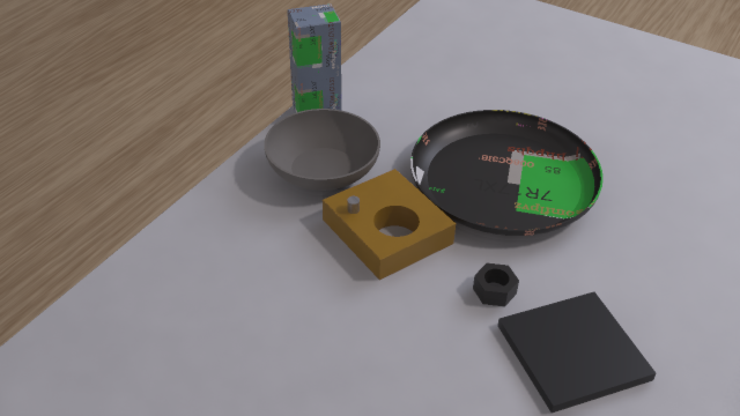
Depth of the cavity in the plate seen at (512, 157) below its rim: 0.014 metres
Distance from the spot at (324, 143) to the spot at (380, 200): 0.097 metres
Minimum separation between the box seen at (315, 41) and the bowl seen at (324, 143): 0.017 metres
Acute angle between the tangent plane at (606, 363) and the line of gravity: 90 deg
